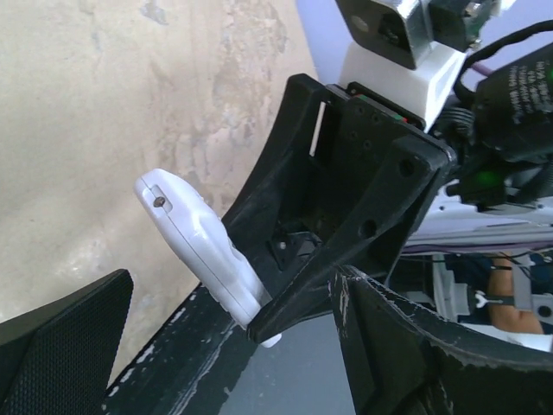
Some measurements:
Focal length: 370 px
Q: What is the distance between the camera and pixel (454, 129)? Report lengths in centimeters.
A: 22.9 cm
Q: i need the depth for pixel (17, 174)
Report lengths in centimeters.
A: 23.2 cm
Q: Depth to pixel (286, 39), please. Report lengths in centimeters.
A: 59.1 cm
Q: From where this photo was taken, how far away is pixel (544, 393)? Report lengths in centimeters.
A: 4.7 cm
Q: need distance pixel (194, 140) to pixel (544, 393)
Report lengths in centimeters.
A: 36.6 cm
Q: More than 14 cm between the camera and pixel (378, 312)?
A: no
